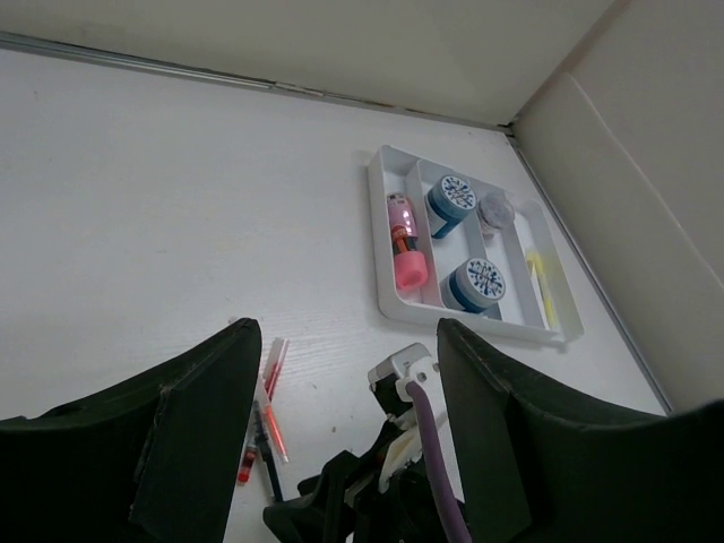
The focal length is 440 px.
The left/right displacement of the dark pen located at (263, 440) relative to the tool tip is 8.5 centimetres left.
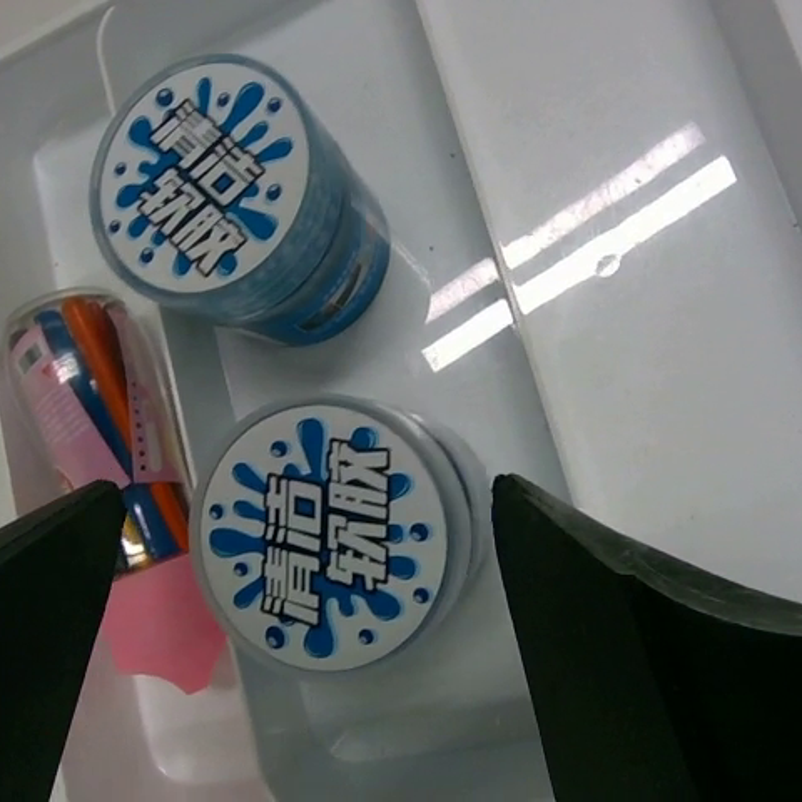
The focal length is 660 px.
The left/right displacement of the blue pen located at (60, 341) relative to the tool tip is 8.0 centimetres left.
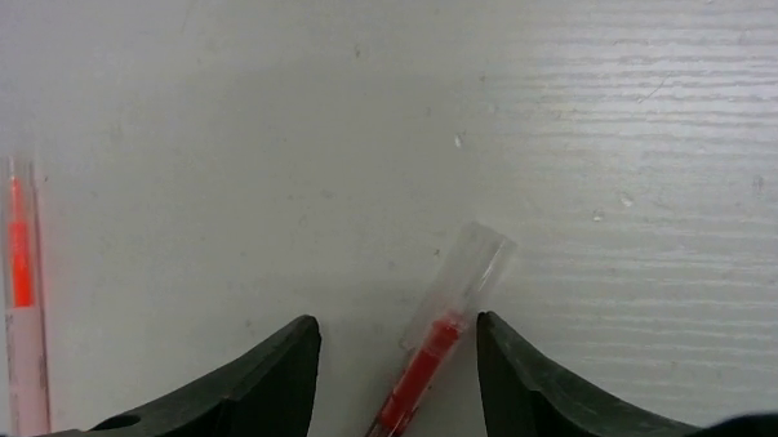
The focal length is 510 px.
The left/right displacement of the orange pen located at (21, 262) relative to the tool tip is 13.6 centimetres left.
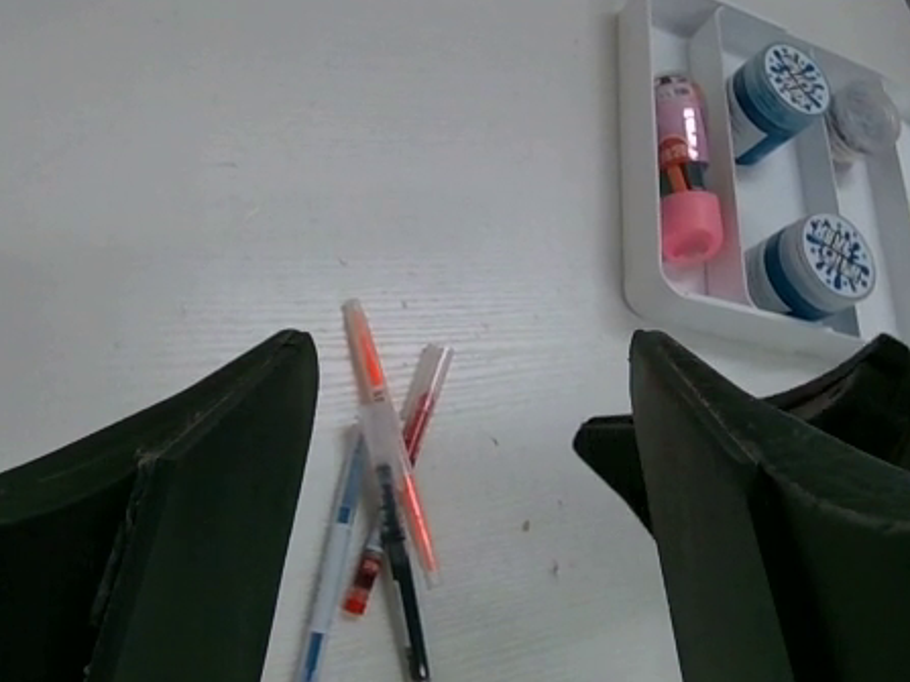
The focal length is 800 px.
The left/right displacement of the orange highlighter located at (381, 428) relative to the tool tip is 5.2 centimetres left.
